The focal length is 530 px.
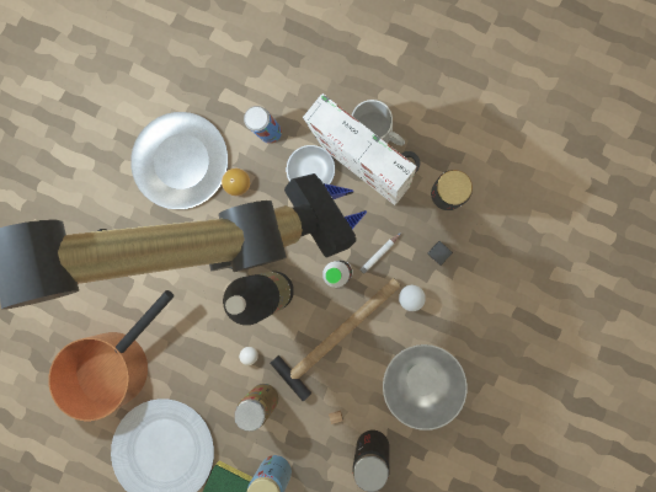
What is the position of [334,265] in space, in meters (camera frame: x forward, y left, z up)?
(1.064, -0.014, -0.037)

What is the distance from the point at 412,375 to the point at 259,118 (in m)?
0.640

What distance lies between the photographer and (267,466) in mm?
1143

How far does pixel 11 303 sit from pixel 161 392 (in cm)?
66.5

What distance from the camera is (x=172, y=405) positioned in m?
1.221

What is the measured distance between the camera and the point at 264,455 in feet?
3.981

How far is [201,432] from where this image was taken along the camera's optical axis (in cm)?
121.6

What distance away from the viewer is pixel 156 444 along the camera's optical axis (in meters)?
1.237

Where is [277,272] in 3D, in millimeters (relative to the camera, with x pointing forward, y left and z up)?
(1188, 109, -56)

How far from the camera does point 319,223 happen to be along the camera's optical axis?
864mm

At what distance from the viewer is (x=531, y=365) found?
3.766ft

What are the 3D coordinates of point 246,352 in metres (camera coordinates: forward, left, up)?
(1.182, 0.173, -0.228)

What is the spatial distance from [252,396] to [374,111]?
0.659 meters

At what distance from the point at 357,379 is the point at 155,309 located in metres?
0.452

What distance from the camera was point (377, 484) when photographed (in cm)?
103.8

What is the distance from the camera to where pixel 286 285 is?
3.722ft
